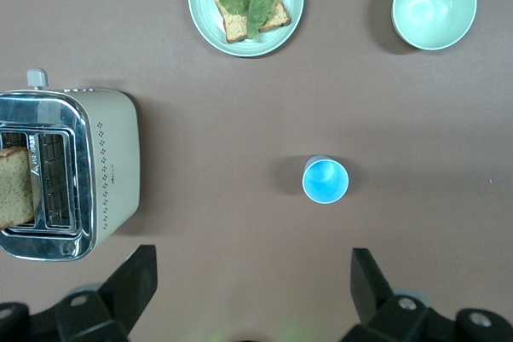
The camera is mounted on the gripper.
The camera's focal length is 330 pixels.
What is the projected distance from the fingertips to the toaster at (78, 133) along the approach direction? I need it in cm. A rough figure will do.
29 cm more.
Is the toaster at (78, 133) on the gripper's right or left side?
The toaster at (78, 133)? left.
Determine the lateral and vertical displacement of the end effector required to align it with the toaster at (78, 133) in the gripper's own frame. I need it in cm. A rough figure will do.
It's 26 cm to the left and 5 cm up.
